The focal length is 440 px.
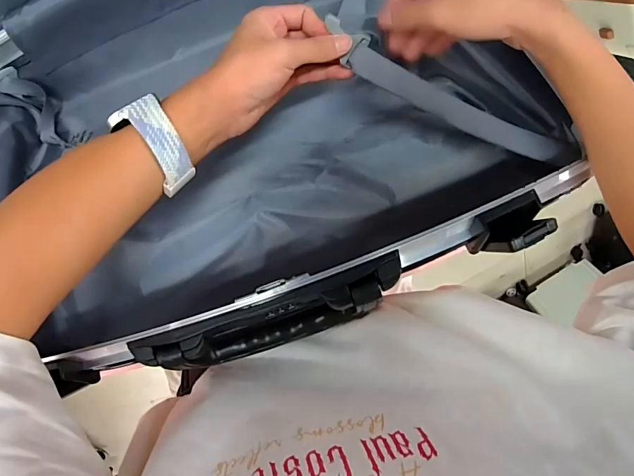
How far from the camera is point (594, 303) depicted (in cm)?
26.9

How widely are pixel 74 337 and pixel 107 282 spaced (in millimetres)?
78

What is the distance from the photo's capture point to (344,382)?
0.30 metres

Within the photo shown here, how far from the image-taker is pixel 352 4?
1.287 ft

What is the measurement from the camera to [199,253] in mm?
444

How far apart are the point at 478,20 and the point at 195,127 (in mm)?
197

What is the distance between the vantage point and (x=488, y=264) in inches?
70.10

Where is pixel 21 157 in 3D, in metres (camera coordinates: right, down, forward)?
(-0.386, -0.092, 0.468)

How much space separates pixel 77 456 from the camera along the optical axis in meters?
0.21

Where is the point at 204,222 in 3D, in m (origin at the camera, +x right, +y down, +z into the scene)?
(-0.117, -0.015, 0.443)

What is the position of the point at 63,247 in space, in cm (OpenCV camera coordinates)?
(-14.2, 1.0, 21.8)

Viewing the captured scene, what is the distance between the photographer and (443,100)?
0.33 meters

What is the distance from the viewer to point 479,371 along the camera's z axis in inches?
10.81

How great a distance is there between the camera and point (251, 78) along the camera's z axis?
277 millimetres
